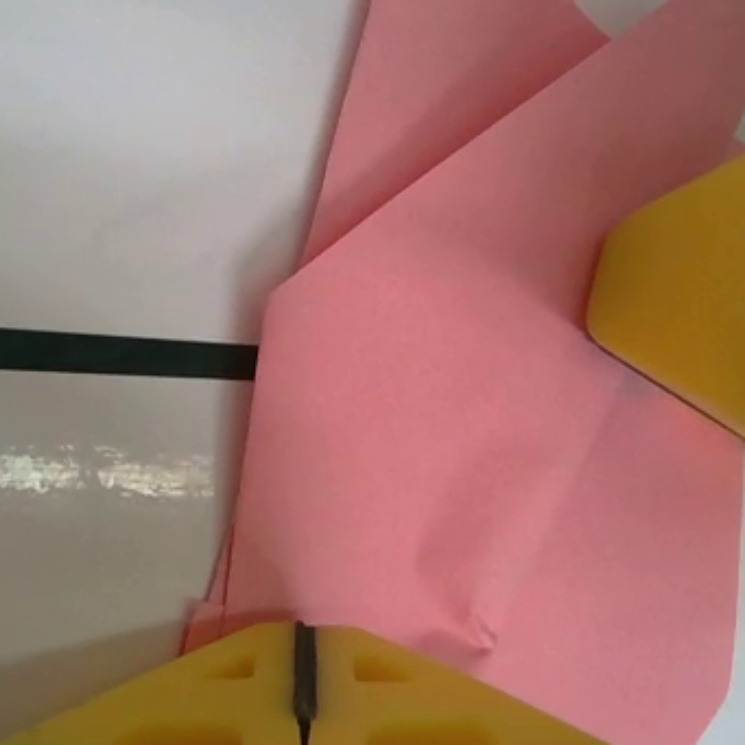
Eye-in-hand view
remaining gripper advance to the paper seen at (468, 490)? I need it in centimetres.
2.3 centimetres

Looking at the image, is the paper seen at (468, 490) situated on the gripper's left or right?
right

